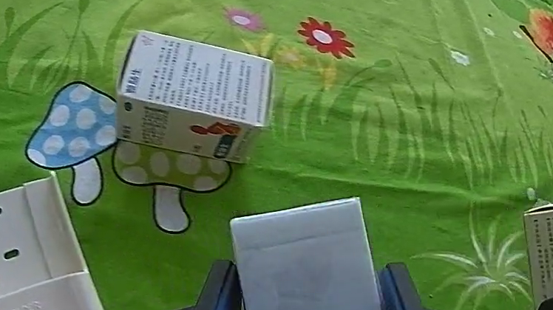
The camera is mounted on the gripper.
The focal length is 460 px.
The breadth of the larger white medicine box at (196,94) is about 68 mm.
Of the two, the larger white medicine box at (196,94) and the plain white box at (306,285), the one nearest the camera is the plain white box.
